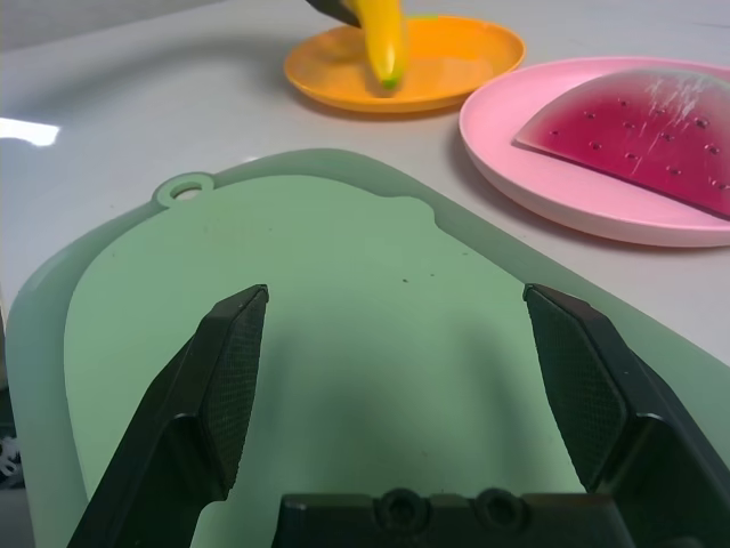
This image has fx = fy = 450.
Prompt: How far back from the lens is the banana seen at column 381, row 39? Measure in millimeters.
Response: 327

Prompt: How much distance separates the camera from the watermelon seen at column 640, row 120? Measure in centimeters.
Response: 24.5

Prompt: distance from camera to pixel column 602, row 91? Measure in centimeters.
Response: 26.0

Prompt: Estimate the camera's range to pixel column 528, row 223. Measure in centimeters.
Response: 23.8

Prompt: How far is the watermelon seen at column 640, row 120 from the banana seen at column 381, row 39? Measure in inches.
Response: 7.2

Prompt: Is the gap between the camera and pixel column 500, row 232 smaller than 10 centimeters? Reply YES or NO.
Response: NO

